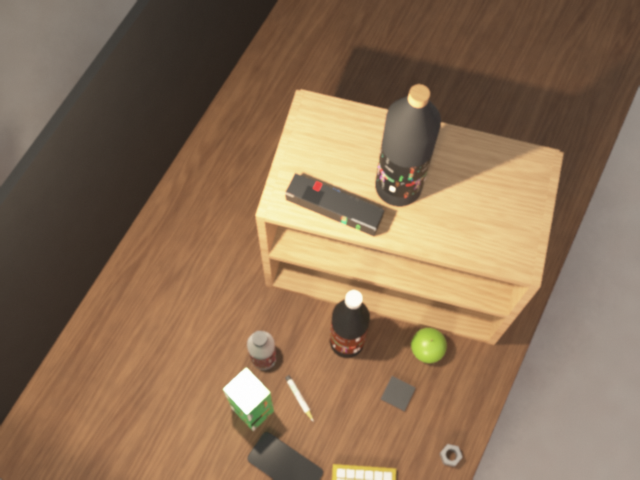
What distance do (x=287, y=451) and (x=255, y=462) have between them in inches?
2.72

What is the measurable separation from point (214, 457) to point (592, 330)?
5.190ft

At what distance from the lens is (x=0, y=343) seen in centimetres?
156.2

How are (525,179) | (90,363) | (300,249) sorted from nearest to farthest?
1. (525,179)
2. (300,249)
3. (90,363)

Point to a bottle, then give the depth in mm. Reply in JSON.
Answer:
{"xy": [349, 326], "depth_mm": 1599}

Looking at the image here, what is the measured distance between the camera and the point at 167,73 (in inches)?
67.68

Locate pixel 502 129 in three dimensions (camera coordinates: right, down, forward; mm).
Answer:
(445, -269, 2010)

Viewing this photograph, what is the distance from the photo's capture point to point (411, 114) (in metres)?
1.252

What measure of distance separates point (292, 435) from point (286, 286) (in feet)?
1.065

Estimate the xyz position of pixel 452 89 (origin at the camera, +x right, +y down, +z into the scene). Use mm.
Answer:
(330, -374, 2051)

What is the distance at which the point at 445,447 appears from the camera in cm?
169.9

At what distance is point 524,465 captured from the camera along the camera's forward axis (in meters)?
2.620

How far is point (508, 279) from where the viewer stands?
145.2 cm

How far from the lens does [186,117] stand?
1.920 m

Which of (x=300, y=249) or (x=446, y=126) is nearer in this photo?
(x=446, y=126)

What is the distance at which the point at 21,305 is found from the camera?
1.573 meters

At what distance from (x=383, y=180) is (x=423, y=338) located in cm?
44.7

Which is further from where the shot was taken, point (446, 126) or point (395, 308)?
point (395, 308)

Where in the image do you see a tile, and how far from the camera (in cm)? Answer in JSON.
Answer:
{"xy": [398, 393], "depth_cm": 175.4}
